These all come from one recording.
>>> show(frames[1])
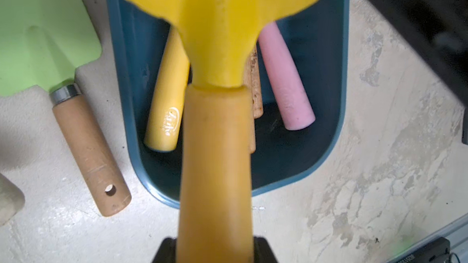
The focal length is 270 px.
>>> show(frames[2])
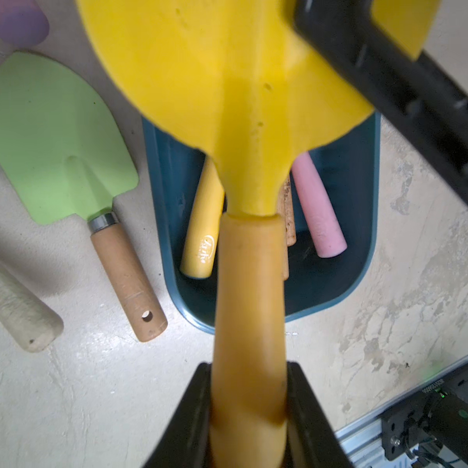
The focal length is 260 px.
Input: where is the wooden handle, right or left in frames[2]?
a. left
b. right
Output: a.
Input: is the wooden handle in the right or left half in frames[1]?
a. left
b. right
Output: a.
